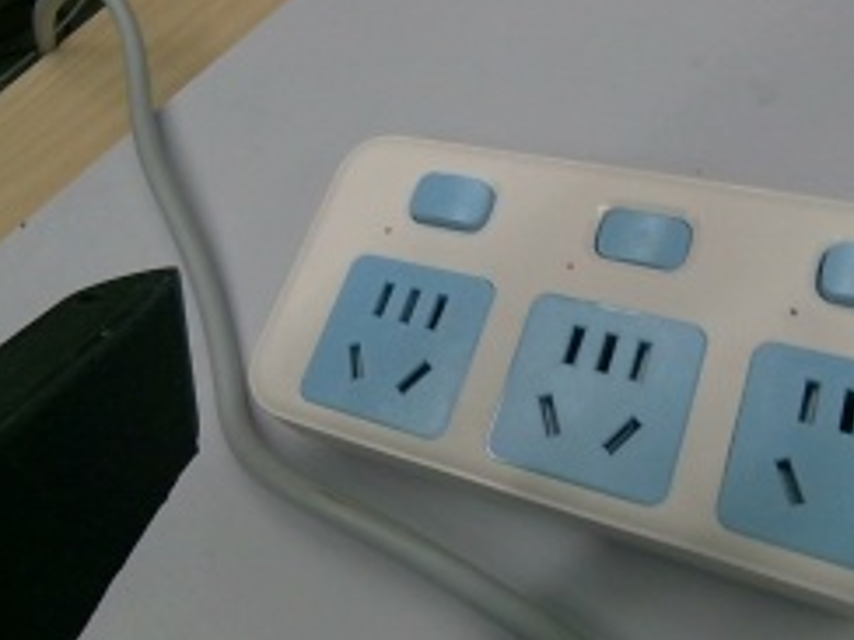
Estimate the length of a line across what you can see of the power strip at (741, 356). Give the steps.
Actual span ≈ 6.9 cm
Opposite edges: (684, 555), (787, 199)
Span in the image = √((787 − 684)² + (555 − 199)²) = 371 px
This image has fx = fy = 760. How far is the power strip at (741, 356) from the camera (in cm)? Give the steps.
Depth = focal length × actual span ÷ span in the image = 760 × 6.9 ÷ 371 = 14.1 cm
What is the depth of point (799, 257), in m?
0.140
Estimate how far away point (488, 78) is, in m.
0.214
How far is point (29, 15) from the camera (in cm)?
127.0
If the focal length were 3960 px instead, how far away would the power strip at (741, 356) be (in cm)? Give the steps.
Depth = focal length × actual span ÷ span in the image = 3960 × 6.9 ÷ 371 = 73.6 cm
